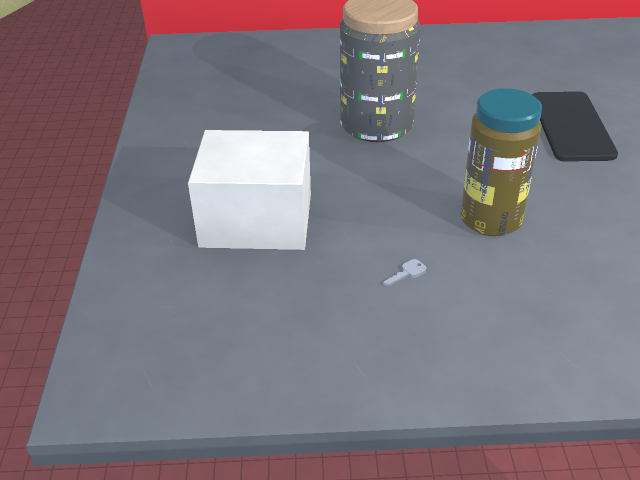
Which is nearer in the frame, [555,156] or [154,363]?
[154,363]

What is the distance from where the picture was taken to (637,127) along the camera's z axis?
0.887m

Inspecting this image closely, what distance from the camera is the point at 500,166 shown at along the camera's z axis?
683 mm

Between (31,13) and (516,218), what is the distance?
322.9cm

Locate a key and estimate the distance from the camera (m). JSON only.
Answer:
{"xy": [408, 270], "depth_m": 0.702}

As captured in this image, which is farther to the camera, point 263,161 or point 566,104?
point 566,104

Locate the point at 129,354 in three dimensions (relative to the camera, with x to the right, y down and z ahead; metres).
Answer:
(-0.159, 0.096, 0.635)

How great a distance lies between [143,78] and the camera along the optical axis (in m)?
1.003

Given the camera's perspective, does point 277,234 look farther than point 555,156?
No

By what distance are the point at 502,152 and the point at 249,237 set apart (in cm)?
24.6

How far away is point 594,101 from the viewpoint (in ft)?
3.066

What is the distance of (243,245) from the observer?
2.402 ft

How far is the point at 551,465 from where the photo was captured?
1.594 meters

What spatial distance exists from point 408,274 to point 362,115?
9.06 inches

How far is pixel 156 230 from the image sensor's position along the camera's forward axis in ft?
2.493

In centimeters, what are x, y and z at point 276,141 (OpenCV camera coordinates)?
(-4.2, -9.5, 73.6)

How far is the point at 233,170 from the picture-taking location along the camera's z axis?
0.700 metres

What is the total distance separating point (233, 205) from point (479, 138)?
23.1 cm
